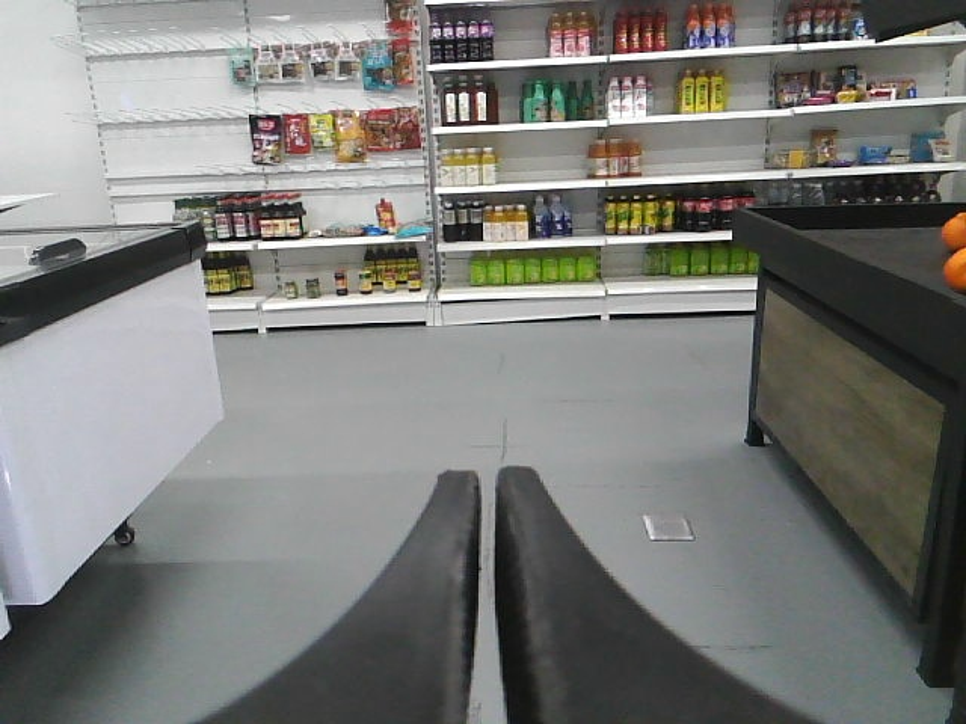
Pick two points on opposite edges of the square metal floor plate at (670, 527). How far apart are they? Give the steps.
Actual size ~ 11.4 cm
Endpoints: (646, 527), (692, 527)
Size in the image = 692 - 646 = 46 px
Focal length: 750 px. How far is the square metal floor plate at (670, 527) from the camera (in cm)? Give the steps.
Distance = focal length * actual size / size in the image = 750 * 11.4 / 46 = 185.9 cm
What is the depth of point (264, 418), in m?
2.785
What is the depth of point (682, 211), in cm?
390.2
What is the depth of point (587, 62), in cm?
365.3
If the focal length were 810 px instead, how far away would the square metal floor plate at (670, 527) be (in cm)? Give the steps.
Distance = focal length * actual size / size in the image = 810 * 11.4 / 46 = 200.7 cm
